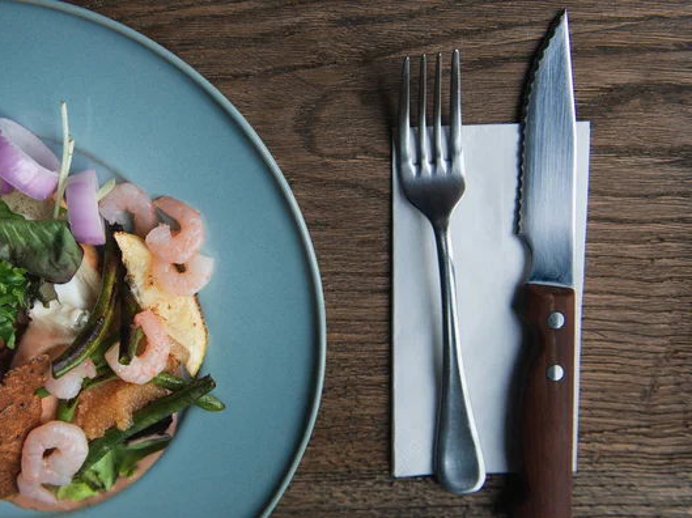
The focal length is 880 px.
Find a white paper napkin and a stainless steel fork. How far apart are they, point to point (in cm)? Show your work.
White paper napkin: pixel (476, 302), depth ≈ 39.9 cm
Stainless steel fork: pixel (437, 207), depth ≈ 38.8 cm
Gap in the image plane ≈ 4.7 cm
Depth gap = 39.9 - 38.8 = 1.1 cm
Distance = √(gap in the image plane² + depth gap²) = √(4.7² + 1.1²) = 4.8 cm
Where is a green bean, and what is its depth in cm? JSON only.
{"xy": [97, 315], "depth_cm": 38.3}
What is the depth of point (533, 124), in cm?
38.7
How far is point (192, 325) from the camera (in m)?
0.39
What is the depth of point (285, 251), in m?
0.38
